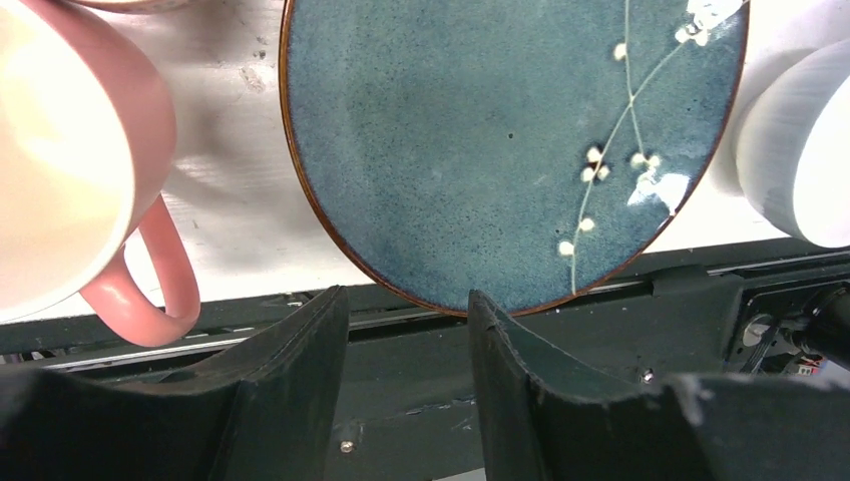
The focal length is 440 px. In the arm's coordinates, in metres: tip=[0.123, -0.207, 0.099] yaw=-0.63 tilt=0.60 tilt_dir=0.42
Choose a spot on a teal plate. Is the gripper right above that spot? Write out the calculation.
Teal plate: at (501, 130)
Going straight down, the gripper lands at: (379, 249)
Gap right in the image: about 0.063 m
Gap up in the image: about 0.047 m
Image right, in the arm's axes = (cos(yaw), sin(yaw)) = (cos(-0.63), sin(-0.63)) = (0.808, -0.589)
Image up, in the arm's axes = (-sin(yaw), cos(yaw)) = (0.589, 0.808)
Move = gap right * image right + gap up * image up = 0.063 * (0.808, -0.589) + 0.047 * (0.589, 0.808) = (0.079, 0.001) m
New position = tip + move = (0.123, -0.207) + (0.079, 0.001) = (0.202, -0.206) m
Distance to move = sqrt(0.079^2 + 0.001^2) = 0.079 m
Lined up (within 0.02 m)? 0.079 >= 0.02, so no
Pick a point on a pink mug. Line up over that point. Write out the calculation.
Pink mug: at (60, 150)
Going straight down, the gripper lands at: (379, 249)
Gap right in the image: about -0.124 m
Gap up in the image: about 0.042 m
Image right, in the arm's axes = (cos(yaw), sin(yaw)) = (cos(-0.63), sin(-0.63)) = (0.808, -0.589)
Image up, in the arm's axes = (-sin(yaw), cos(yaw)) = (0.589, 0.808)
Move = gap right * image right + gap up * image up = -0.124 * (0.808, -0.589) + 0.042 * (0.589, 0.808) = (-0.075, 0.107) m
New position = tip + move = (0.123, -0.207) + (-0.075, 0.107) = (0.048, -0.100) m
Distance to move = sqrt((-0.075)^2 + 0.107^2) = 0.131 m
Lined up to begin with (within 0.02 m)? 0.131 >= 0.02, so no
